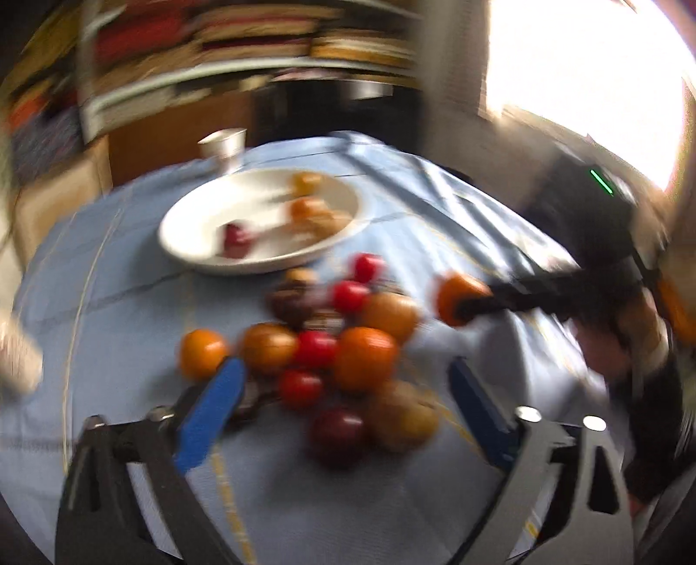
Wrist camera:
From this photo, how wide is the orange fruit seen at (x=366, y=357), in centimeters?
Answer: about 3.8 centimeters
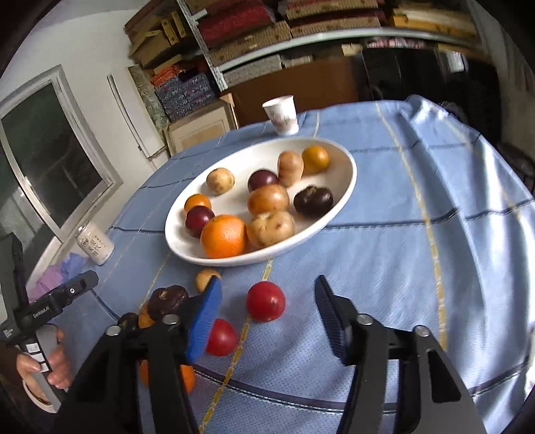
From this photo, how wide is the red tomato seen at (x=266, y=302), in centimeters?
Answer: about 3.0 centimeters
